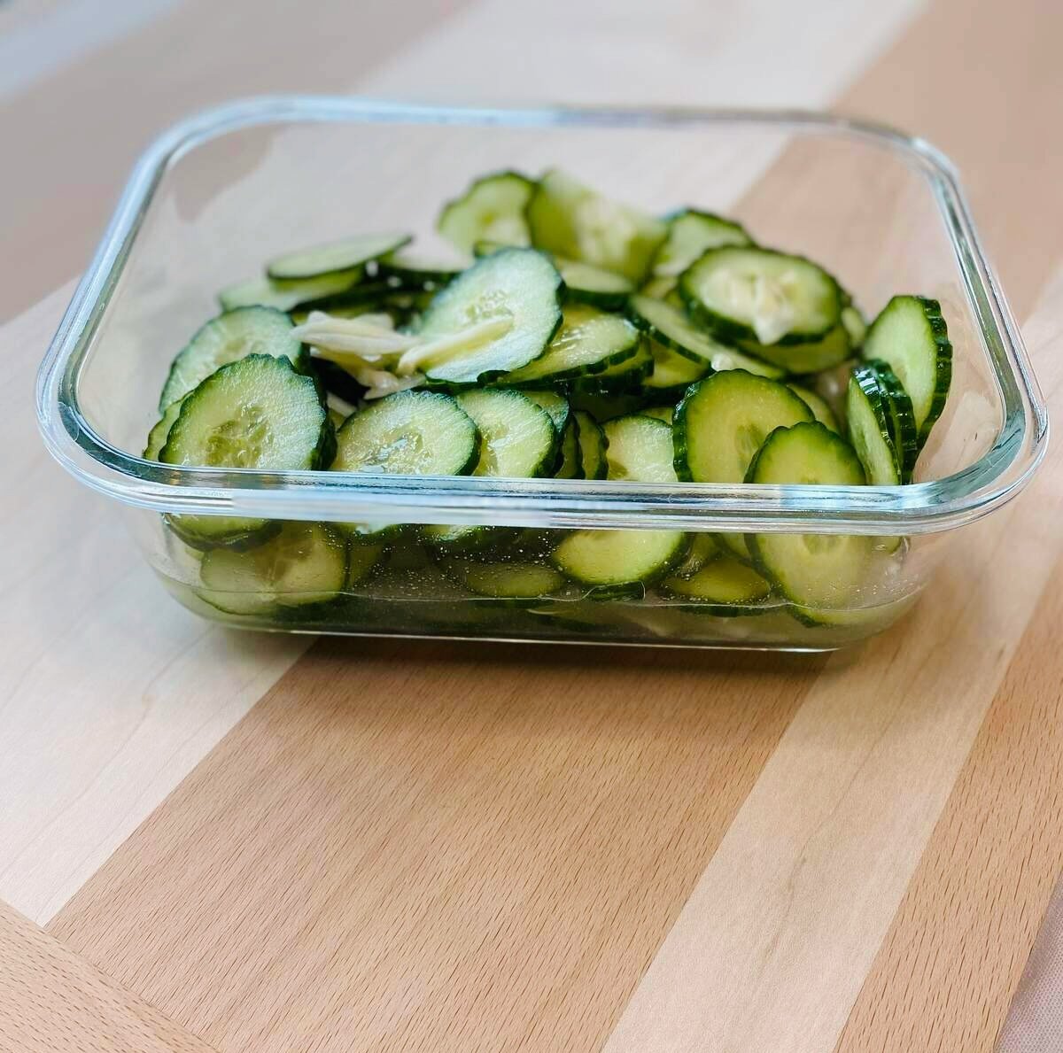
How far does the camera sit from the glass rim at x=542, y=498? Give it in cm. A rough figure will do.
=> Approximately 31 centimeters.
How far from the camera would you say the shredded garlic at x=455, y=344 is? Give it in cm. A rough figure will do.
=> Approximately 36 centimeters.
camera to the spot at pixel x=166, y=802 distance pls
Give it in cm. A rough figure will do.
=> Approximately 33 centimeters.
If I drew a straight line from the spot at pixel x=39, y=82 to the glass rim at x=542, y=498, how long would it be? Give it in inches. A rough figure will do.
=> Approximately 11 inches.
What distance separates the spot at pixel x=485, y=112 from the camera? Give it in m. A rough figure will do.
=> Approximately 0.43 meters.
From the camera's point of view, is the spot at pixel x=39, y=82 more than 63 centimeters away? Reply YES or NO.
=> NO.
